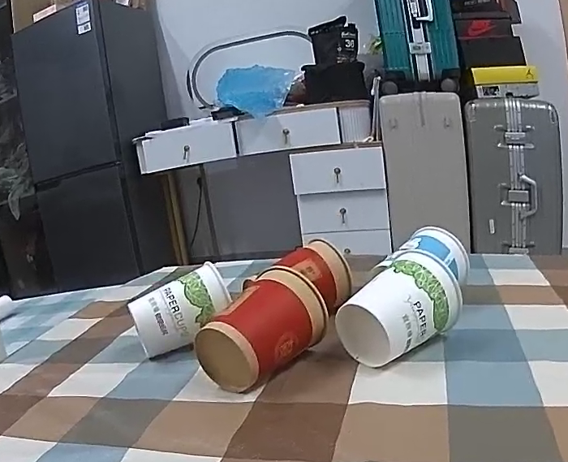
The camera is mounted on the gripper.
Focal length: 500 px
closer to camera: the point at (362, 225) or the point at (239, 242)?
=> The point at (362, 225)
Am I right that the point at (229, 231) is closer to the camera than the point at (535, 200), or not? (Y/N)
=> N
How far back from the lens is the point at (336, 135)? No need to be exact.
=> 1.8 m
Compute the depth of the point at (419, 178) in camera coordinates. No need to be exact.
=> 1.8 m
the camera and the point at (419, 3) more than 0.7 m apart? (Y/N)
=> Y
